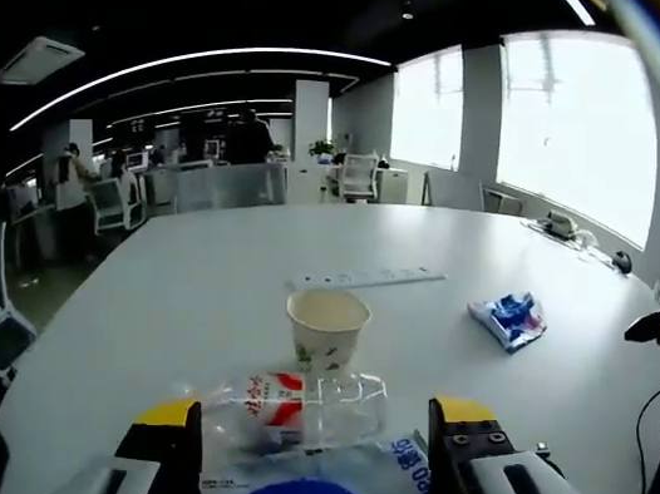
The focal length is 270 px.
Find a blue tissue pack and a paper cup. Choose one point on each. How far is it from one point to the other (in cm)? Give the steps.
Blue tissue pack: at (512, 317), depth ≈ 31.3 cm
Paper cup: at (328, 317), depth ≈ 25.1 cm
Gap in the image plane ≈ 28.1 cm
Depth gap = 31.3 - 25.1 = 6.2 cm
Distance = √(gap in the image plane² + depth gap²) = √(28.1² + 6.2²) = 28.8 cm
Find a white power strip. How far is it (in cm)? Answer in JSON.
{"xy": [417, 273], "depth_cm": 47.4}
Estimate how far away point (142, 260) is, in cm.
50.4
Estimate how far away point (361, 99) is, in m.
4.468
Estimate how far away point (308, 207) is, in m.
0.896
